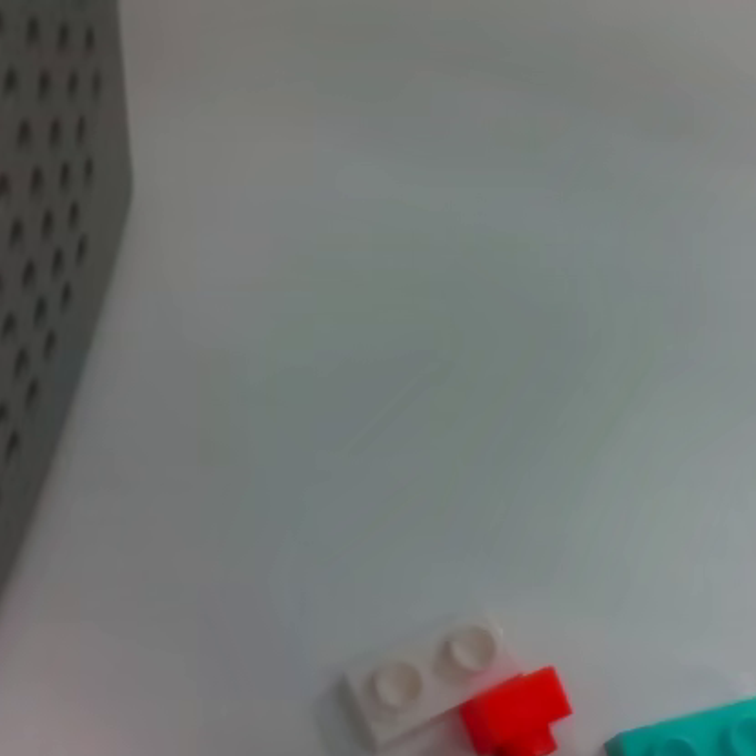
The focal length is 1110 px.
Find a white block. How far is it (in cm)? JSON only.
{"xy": [403, 687], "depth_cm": 19.9}
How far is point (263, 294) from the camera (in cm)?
24.2
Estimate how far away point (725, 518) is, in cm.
23.5
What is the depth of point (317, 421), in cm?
23.1
